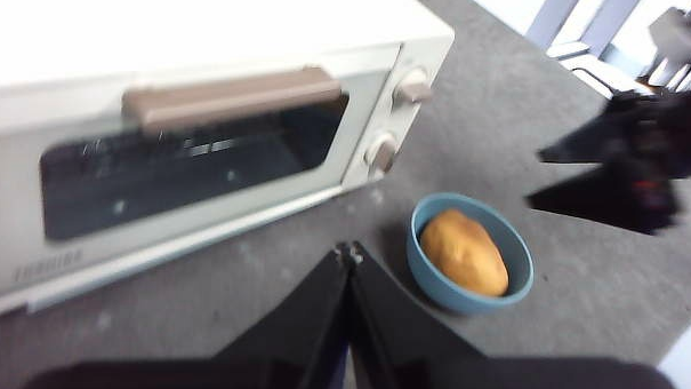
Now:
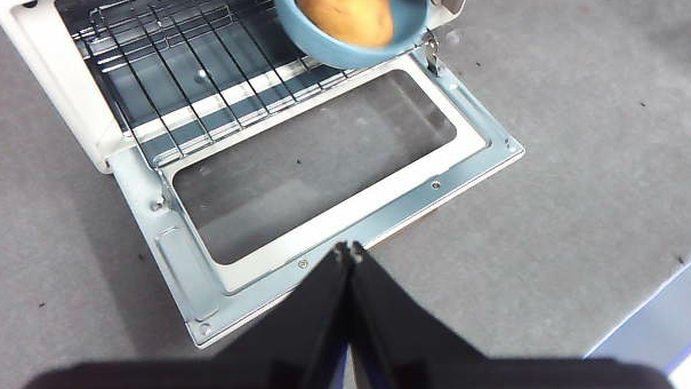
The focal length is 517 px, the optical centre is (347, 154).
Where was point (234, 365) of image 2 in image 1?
on the gripper
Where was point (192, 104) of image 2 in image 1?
[108, 234]
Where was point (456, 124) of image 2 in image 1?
hidden
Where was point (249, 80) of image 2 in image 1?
[176, 215]
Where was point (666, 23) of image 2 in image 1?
hidden
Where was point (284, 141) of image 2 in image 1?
[201, 285]
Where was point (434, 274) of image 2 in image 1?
out of view
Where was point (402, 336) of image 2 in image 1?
on the gripper
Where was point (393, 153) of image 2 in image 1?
hidden
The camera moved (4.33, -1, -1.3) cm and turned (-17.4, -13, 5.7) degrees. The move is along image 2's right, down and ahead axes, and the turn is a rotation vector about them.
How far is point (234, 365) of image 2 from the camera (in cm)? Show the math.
In image 1: it moves with the camera, so can't triangulate
Depth by eye ≈ 5.7 cm
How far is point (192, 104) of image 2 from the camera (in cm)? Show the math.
In image 1: (108, 234)
Lens distortion: small
With the camera's turn undone = (108, 234) rotated by (17.4, 13, -5.7) degrees = (241, 91)
Shift in x = 241 - 192 = 49 px
Pixels from centre = 241 - 347 = -106 px
Depth = (focal length * move right - pixels from centre * move ahead) / shift = (517 * 4.33 - (-106) * (-1.3)) / 49 = (2238.61 - 137.8) / 49 = 2100.81 / 49 = 42.9 cm
